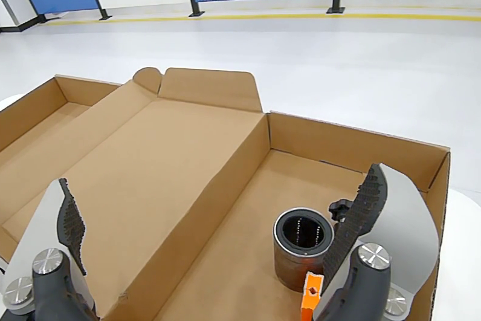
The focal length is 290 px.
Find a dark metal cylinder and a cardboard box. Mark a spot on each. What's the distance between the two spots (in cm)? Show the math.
Dark metal cylinder: pixel (301, 231), depth ≈ 27.4 cm
Cardboard box: pixel (177, 169), depth ≈ 35.4 cm
Offset in the image plane ≈ 13.9 cm
Depth offset = 35.4 - 27.4 = 8.0 cm
Distance = √(offset in the image plane² + depth offset²) = √(13.9² + 8.0²) = 16.0 cm
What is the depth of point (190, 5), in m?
3.110
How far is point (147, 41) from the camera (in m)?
2.729
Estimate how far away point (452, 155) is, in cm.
114.5
